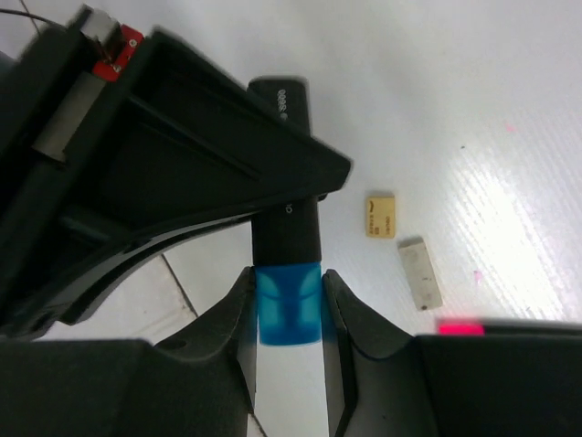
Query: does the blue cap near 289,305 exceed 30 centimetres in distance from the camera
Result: no
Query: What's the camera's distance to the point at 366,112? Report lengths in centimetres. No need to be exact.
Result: Maybe 28 centimetres.
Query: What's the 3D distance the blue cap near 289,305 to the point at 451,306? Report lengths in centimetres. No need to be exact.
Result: approx 20 centimetres
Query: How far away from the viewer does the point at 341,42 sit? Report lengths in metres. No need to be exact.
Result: Estimated at 0.28 metres.
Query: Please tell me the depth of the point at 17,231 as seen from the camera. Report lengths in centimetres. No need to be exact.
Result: Depth: 9 centimetres.
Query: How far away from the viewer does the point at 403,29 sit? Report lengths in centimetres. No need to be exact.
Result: It's 26 centimetres away.
